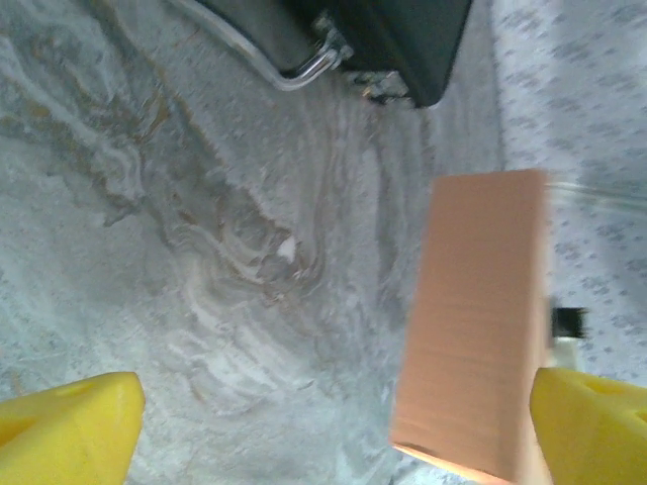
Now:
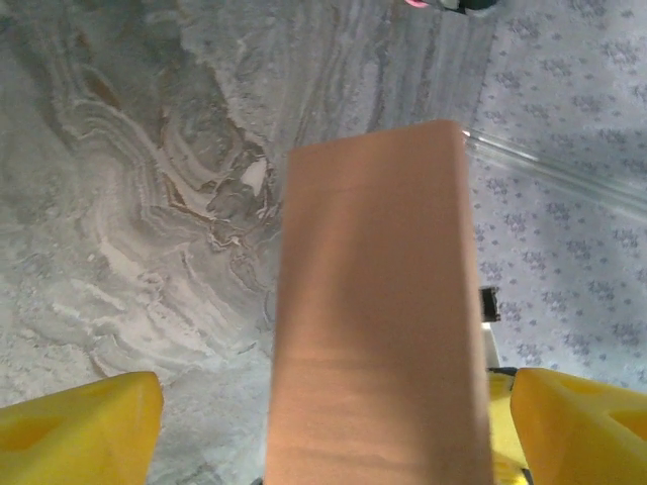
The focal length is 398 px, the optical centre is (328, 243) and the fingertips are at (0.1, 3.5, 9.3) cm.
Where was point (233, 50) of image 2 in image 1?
[258, 175]
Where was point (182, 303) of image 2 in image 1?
[248, 345]
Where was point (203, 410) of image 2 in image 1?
[277, 438]
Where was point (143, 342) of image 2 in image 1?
[223, 374]
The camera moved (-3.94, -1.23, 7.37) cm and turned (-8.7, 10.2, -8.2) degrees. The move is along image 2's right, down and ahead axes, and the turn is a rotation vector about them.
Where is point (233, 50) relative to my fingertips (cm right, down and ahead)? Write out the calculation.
Same point in image 1: (258, 175)
Lens distortion: small
Without the rotation = (258, 175) rotated by (8.7, -10.2, 8.2) degrees = (193, 90)
Parallax in x = 193 − 233 = -40 px
Pixels from centre = 193 − 328 = -135 px
Depth = (focal length × move right − pixels from centre × move ahead) ÷ parallax = (398 × (-3.94) − (-135) × 7.37) ÷ (-40) = (-1568.12 − (-994.95)) ÷ (-40) = -573.17 ÷ (-40) = 14.3 cm
Right of the camera = (x − centre x) × depth ÷ focal length = (233 − 328) × 14.3 ÷ 398 = -3.4 cm
Down from the camera = (y − centre y) × depth ÷ focal length = (50 − 243) × 14.3 ÷ 398 = -6.9 cm
From the fingertips = (right, down, depth) − fingertips = (-3.4, -6.9, 14.3) − (0.1, 3.5, 9.3) = (-3.5, -10.4, 5.0) cm
Would closing now pinch that exact spot? no
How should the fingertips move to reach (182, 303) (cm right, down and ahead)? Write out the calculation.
Same point in image 1: (248, 345)
Lens distortion: small
Without the rotation = (248, 345) rotated by (8.7, -10.2, 8.2) degrees = (164, 269)
Parallax in y = 269 − 303 = -34 px
Pixels from centre = 269 − 243 = 26 px
Depth = (focal length × move down − pixels from centre × move ahead) ÷ parallax = (398 × (-1.23) − 26 × 7.37) ÷ (-34) = (-489.54 − 191.62) ÷ (-34) = -681.16 ÷ (-34) = 20.0 cm
Right of the camera = (x − centre x) × depth ÷ focal length = (182 − 328) × 20.0 ÷ 398 = -7.3 cm
Down from the camera = (y − centre y) × depth ÷ focal length = (303 − 243) × 20.0 ÷ 398 = 3.0 cm
From the fingertips = (right, down, depth) − fingertips = (-7.3, 3.0, 20.0) − (0.1, 3.5, 9.3) = (-7.4, -0.5, 10.7) cm
Would closing now pinch that exact spot? no
